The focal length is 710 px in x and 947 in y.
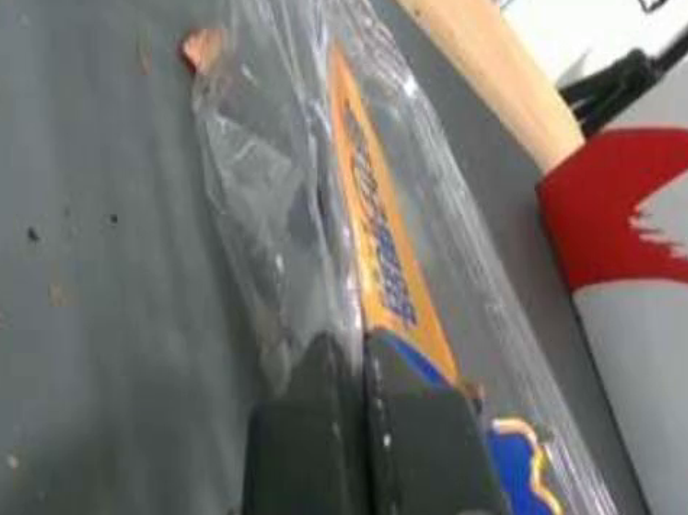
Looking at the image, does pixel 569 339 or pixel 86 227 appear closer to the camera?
pixel 86 227

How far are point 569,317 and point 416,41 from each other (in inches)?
5.73

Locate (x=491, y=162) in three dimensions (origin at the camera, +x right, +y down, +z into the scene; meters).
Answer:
(0.085, -0.040, 0.423)

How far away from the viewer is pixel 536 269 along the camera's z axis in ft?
1.307

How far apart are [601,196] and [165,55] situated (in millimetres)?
313

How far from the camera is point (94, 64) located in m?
0.161

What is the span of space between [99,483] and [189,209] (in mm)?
66

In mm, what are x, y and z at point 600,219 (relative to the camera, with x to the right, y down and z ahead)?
(149, -15, 427)

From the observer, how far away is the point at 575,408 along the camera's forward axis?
0.348 meters

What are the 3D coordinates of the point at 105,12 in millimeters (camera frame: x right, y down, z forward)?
(-59, -45, 174)

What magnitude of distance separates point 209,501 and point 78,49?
0.273 ft

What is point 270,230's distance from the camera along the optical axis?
0.177 m

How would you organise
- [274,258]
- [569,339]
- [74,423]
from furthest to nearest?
[569,339]
[274,258]
[74,423]

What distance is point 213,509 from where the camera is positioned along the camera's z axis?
131mm

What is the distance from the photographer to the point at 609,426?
1.233 feet

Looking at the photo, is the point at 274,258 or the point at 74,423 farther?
the point at 274,258

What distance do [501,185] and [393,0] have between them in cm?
10.0

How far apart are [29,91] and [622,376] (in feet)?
1.119

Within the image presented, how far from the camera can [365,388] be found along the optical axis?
0.139 metres

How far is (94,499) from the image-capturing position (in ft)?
0.361

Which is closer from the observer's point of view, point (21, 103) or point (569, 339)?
point (21, 103)

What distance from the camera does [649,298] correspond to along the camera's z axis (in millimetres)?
393

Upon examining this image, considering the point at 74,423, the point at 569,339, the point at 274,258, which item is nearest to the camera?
the point at 74,423
